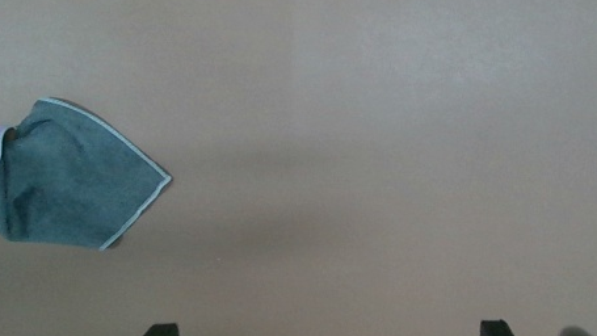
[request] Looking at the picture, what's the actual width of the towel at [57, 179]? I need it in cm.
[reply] In reality, the towel at [57, 179] is 19 cm wide.
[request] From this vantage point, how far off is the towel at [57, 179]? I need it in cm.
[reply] The distance between the lens and the towel at [57, 179] is 61 cm.
